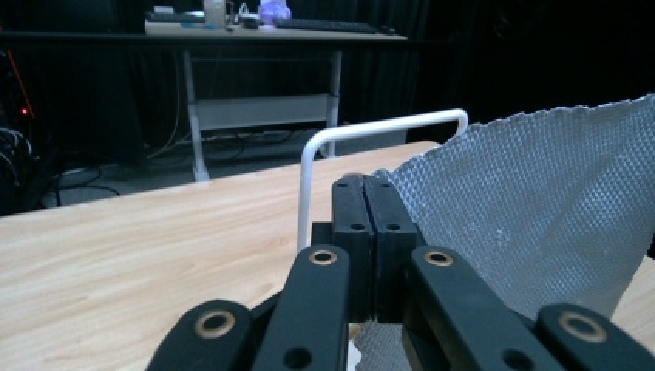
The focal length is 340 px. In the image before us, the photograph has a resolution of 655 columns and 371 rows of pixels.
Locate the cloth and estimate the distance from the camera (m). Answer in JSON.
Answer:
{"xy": [541, 215], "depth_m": 0.161}

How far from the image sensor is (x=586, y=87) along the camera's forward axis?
1.130 metres

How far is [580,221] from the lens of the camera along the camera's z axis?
0.163 metres

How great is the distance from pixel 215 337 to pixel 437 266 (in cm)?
4.4

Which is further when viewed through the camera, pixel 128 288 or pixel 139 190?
pixel 139 190

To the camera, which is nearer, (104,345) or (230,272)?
(104,345)

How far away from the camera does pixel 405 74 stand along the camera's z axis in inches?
99.78

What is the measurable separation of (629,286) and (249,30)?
124.3cm

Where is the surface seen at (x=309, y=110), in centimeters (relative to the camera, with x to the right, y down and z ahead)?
(-10.1, -41.7, 185.3)

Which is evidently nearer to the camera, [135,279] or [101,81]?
[135,279]

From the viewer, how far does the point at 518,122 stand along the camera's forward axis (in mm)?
146

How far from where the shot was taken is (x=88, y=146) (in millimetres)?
1569

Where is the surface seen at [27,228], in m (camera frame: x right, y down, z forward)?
(-0.357, 0.050, 0.395)

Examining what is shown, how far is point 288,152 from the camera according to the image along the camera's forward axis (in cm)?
204.7

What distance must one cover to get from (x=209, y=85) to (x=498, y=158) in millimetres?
1918

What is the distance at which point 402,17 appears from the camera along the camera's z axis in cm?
228.3

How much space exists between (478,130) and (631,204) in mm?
91

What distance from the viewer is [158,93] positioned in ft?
5.842
